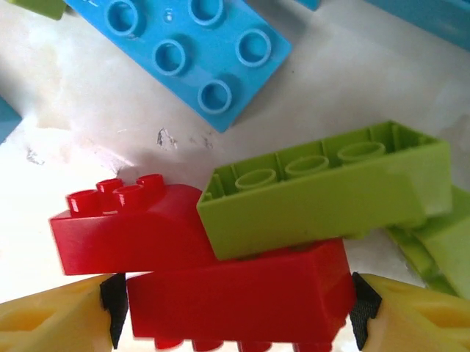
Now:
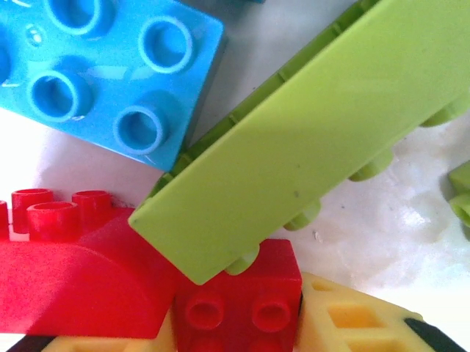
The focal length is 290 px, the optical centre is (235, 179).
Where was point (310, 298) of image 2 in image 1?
moved
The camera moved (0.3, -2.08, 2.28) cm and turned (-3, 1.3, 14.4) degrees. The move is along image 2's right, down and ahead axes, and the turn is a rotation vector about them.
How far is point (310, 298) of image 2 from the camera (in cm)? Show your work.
Same point in image 1: it moved, so can't triangulate
Depth ≈ 7.1 cm
